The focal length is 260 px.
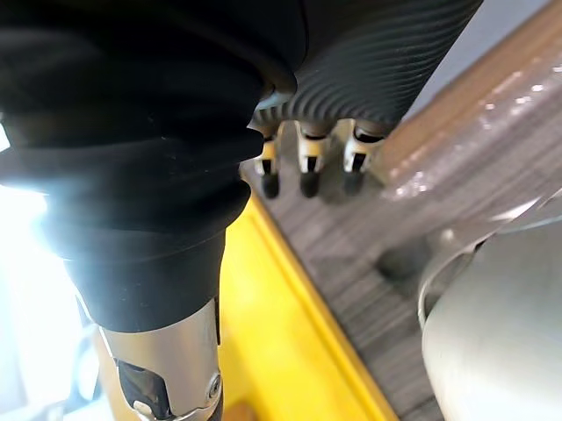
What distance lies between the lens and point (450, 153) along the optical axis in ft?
1.747

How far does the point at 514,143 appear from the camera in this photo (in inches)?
19.39

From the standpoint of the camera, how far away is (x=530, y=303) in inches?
5.75

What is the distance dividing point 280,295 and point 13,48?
431mm

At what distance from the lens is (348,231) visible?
1.969 ft

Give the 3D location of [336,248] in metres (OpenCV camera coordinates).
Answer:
(0.145, 0.061, 0.606)

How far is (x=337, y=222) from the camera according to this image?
612mm

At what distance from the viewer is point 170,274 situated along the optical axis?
65 mm

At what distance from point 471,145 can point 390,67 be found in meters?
0.583

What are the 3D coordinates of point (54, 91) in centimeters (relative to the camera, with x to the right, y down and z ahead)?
(-3.5, -2.1, 4.2)

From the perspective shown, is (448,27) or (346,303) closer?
(448,27)

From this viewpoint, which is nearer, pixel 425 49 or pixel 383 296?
pixel 425 49

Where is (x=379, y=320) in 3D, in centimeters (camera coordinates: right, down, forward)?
(22.3, 20.6, 55.7)

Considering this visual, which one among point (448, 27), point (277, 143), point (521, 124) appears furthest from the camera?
point (521, 124)

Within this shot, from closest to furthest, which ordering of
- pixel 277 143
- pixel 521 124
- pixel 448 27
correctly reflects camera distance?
pixel 448 27
pixel 277 143
pixel 521 124

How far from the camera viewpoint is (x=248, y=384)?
17.43 inches

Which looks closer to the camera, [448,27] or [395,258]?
[448,27]

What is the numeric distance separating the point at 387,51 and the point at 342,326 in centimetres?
59.7

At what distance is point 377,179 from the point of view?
58.5cm

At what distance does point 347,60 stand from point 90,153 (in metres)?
0.063

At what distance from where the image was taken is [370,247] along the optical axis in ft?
1.900

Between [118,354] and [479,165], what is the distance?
2.087 feet

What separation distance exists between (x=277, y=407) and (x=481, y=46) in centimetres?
63.5
